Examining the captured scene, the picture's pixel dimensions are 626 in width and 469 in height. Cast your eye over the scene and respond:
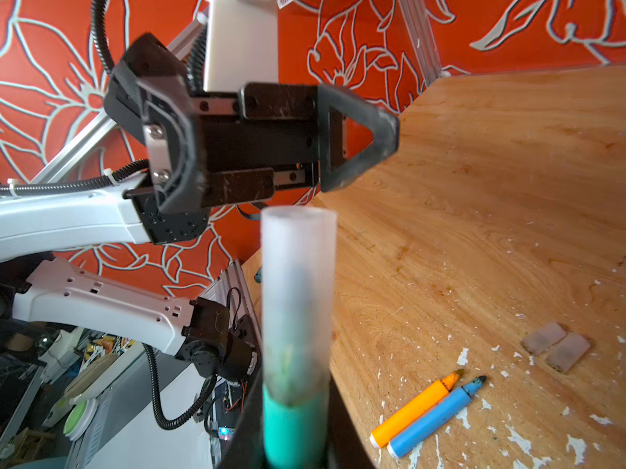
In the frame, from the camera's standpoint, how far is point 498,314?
1.055 feet

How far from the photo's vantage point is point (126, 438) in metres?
0.538

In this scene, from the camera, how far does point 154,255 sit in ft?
2.114

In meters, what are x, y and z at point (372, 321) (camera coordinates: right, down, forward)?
(0.085, 0.120, 0.400)

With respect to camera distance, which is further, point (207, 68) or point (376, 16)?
point (376, 16)

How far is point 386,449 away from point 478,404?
0.351 feet

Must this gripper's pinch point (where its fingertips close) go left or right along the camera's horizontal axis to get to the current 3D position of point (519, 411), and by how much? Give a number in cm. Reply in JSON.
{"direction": "right", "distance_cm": 20.0}

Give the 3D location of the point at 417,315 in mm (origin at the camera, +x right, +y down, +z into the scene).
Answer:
(139, 102, 370)

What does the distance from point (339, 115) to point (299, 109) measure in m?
0.027

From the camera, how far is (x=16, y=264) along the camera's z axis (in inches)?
10.83

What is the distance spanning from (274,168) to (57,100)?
0.568 meters

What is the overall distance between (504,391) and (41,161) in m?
0.811

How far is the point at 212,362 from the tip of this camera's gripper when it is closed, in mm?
342

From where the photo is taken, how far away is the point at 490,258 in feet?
1.195

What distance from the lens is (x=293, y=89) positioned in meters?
0.165

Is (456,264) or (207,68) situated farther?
(456,264)

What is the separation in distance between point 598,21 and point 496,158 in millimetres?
253

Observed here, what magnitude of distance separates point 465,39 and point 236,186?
72.9 centimetres

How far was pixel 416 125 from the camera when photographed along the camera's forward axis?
2.107 feet

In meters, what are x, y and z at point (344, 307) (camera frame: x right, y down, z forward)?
(0.049, 0.112, 0.441)

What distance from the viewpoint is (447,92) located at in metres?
0.650

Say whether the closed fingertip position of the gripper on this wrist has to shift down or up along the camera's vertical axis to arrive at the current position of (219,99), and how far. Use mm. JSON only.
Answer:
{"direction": "up", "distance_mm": 123}

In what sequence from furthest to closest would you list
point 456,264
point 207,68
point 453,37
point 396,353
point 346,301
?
point 453,37
point 346,301
point 456,264
point 396,353
point 207,68

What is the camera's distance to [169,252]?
65.6 cm

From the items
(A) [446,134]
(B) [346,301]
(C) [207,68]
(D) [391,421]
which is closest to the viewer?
(C) [207,68]

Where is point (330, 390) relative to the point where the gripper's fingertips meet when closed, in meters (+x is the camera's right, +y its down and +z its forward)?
(0.013, -0.004, -0.015)

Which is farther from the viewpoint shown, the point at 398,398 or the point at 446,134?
the point at 446,134
